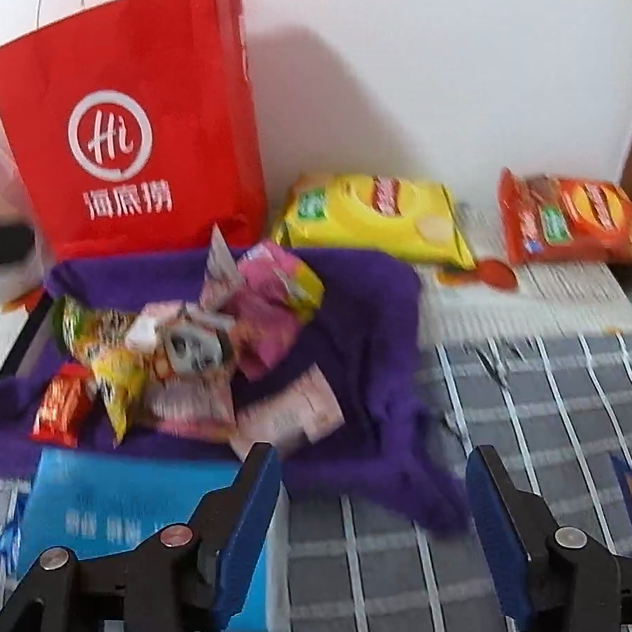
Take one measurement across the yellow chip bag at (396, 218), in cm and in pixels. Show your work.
Physical size ≈ 17.4 cm
Edge pixels: (285, 203), (461, 228)
Size in the image = sqrt((461 - 285)^2 + (228 - 203)^2) = 178 px
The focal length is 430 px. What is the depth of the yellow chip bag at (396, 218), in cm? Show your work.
Distance = focal length * physical size / size in the image = 430 * 17.4 / 178 = 42.0 cm
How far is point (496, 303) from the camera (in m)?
0.382
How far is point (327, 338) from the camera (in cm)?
33.5
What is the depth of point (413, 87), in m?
0.402
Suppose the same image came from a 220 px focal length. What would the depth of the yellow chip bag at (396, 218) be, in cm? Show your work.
Distance = focal length * physical size / size in the image = 220 * 17.4 / 178 = 21.5 cm
